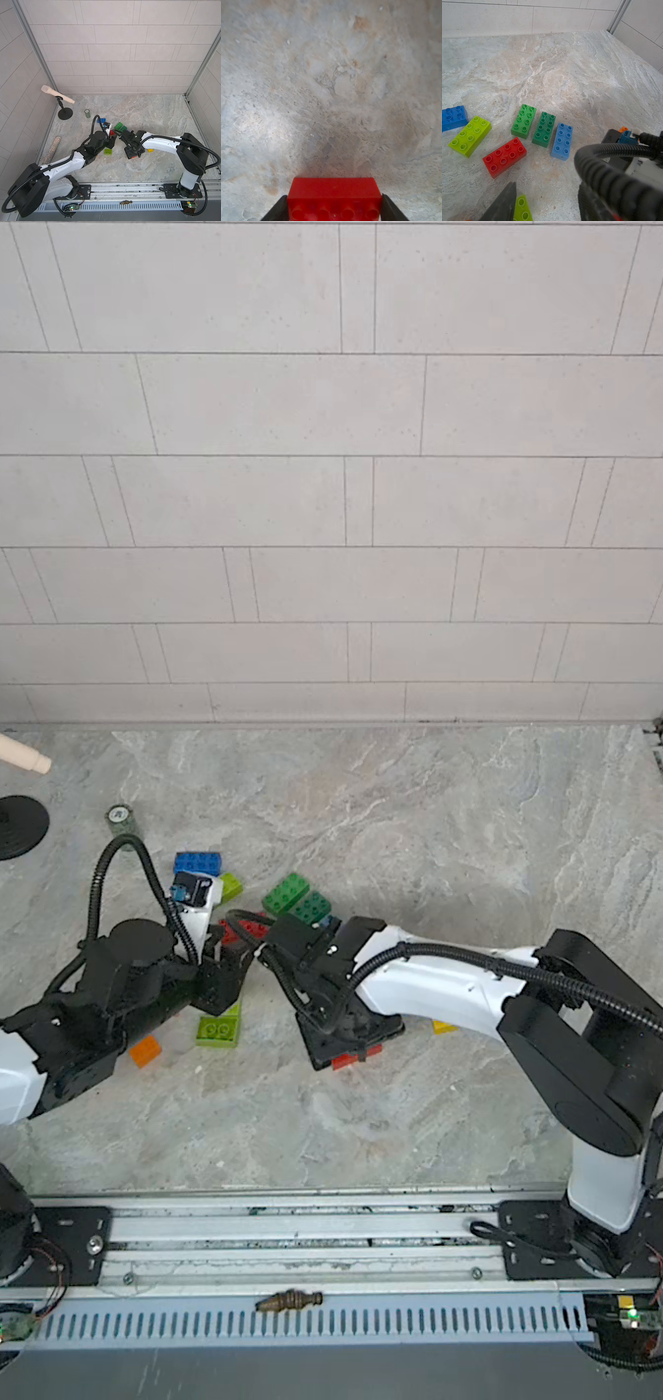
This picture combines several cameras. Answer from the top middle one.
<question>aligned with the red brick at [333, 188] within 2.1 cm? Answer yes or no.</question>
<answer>yes</answer>
